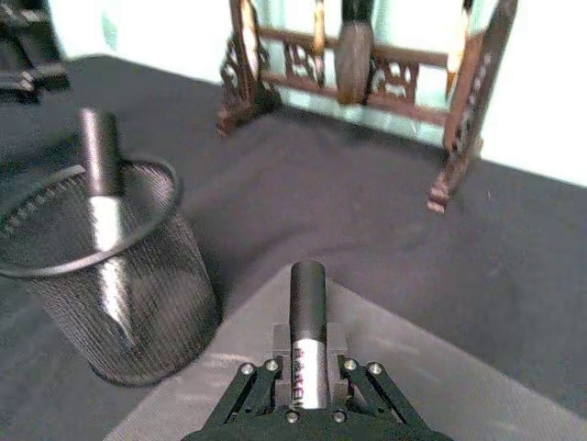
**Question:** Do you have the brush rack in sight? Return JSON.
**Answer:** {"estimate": true}

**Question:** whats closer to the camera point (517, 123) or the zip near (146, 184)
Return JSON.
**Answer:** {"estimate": null}

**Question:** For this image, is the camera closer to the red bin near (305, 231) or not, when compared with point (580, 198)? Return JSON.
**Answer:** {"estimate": null}

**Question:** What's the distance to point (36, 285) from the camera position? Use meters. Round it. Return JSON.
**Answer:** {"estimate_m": 0.15}

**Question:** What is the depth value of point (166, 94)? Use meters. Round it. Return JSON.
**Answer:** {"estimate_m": 0.54}

